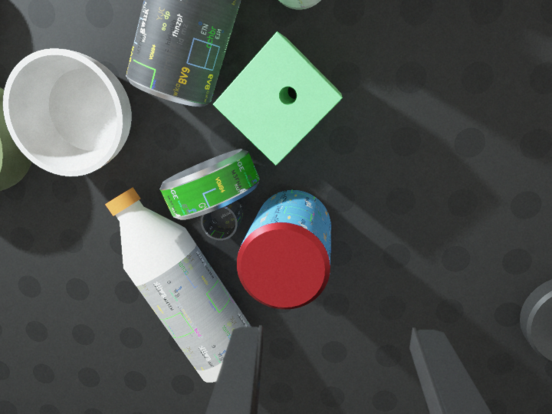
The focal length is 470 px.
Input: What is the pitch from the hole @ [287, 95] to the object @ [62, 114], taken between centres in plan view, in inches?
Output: 8.0in
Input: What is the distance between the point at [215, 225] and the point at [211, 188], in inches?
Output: 3.8in
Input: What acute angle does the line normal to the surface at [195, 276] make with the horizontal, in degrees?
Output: 33°
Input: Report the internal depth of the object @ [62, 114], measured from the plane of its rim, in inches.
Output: 1.7in
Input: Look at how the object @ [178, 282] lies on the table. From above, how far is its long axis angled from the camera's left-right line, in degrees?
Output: 59°
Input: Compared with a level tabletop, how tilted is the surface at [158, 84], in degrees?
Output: 3°
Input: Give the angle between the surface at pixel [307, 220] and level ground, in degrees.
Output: 90°
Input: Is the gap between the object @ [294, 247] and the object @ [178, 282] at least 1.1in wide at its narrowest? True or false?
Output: True
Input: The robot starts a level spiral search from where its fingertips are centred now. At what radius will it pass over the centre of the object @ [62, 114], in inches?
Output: 9.5in
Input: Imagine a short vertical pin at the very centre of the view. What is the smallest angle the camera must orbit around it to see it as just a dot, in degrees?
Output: 18°
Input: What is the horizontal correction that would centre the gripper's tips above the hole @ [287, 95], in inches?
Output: 2.1in
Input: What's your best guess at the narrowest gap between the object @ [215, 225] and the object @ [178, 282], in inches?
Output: 0.7in
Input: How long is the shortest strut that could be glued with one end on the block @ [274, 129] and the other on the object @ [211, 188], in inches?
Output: 0.7in
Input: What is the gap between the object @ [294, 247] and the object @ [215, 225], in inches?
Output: 0.6in
